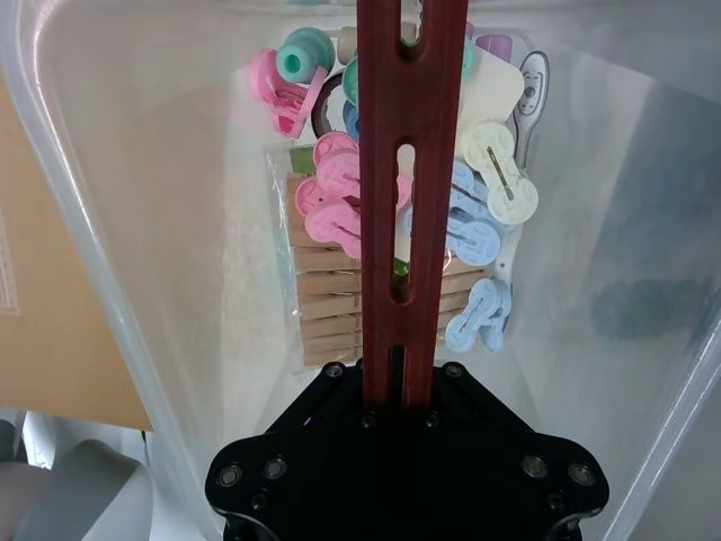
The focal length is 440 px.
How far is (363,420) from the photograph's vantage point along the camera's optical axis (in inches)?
4.86

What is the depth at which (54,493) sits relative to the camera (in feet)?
1.662

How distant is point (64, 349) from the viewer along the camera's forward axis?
47.5 cm

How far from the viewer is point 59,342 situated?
0.472 m

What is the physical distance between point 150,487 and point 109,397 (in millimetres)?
172

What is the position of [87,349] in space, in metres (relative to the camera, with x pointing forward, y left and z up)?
(0.473, 0.292, -0.085)

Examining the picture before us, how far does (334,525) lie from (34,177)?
450 mm

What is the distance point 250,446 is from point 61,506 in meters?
0.542

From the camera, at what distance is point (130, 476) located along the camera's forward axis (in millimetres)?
549

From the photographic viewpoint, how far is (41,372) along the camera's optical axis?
0.489m

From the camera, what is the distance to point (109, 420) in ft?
1.667

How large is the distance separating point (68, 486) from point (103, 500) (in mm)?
44

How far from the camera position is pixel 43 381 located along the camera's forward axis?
0.493m

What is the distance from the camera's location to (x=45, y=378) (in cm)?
49.1

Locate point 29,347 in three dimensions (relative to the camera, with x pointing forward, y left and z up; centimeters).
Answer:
(47.8, 35.9, -8.4)

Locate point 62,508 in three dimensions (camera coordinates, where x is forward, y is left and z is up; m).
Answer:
(0.499, 0.337, -0.271)

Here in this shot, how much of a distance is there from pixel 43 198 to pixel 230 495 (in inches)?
16.76

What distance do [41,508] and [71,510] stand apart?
0.030 metres
